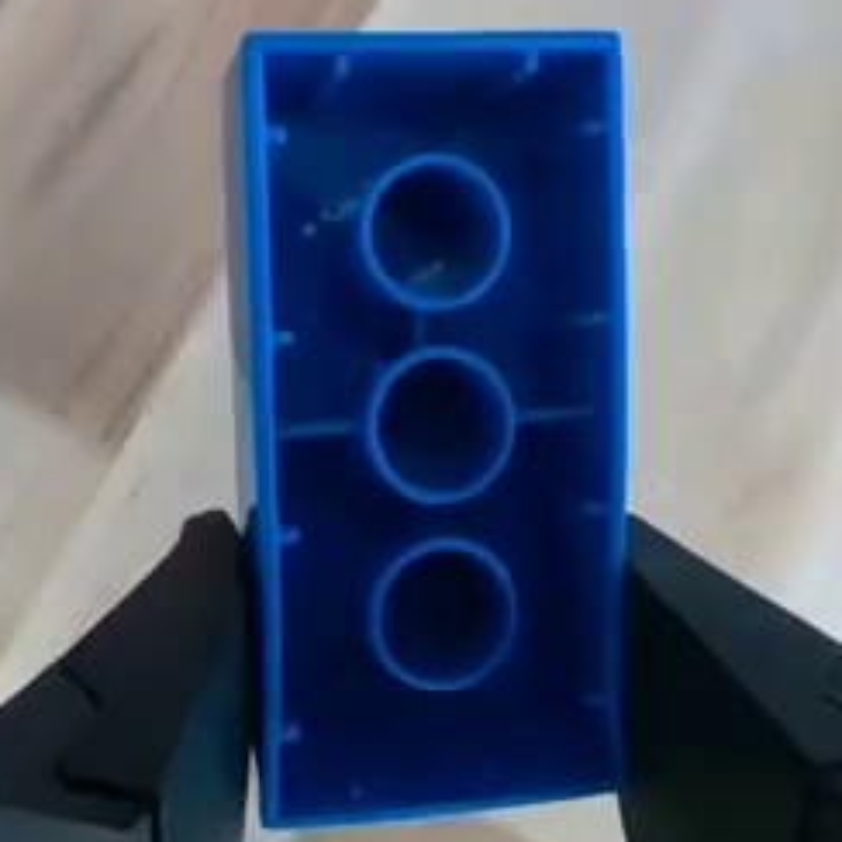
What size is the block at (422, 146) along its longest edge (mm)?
Roughly 61 mm at its longest.
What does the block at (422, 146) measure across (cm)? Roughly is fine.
3 cm
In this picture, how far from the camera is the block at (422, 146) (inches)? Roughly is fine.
Around 4 in.
